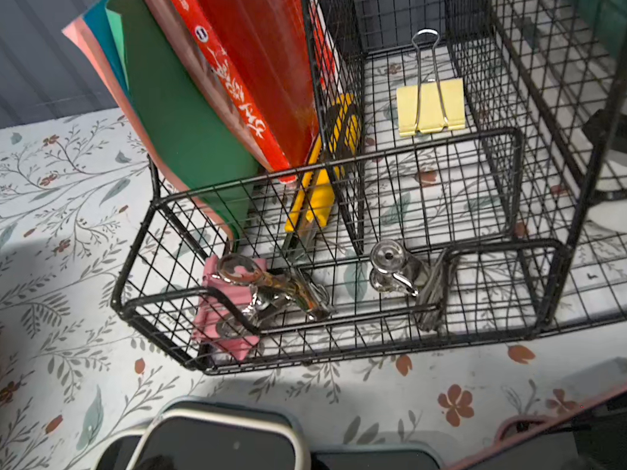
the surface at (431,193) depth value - 10.5 inches
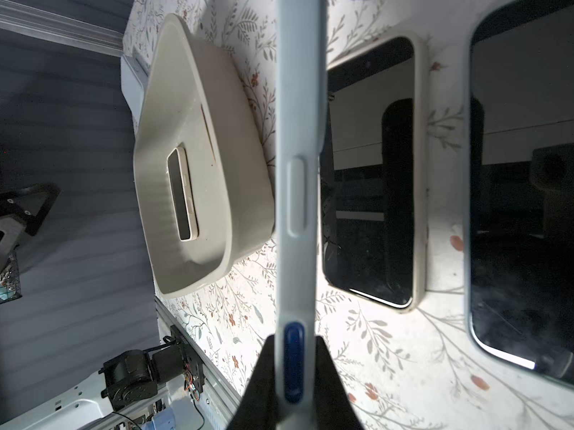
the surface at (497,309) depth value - 4.4 inches
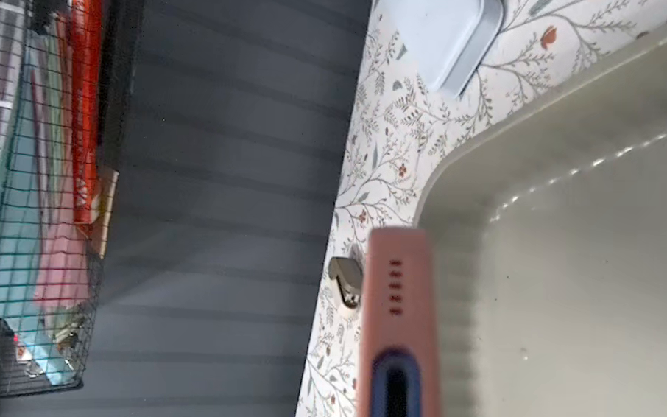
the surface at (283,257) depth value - 27.4 inches
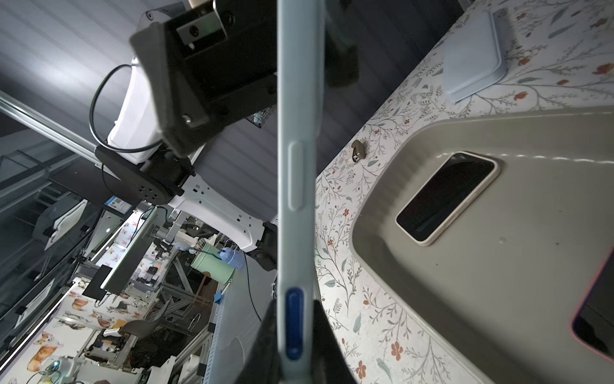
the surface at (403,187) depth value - 16.1 inches
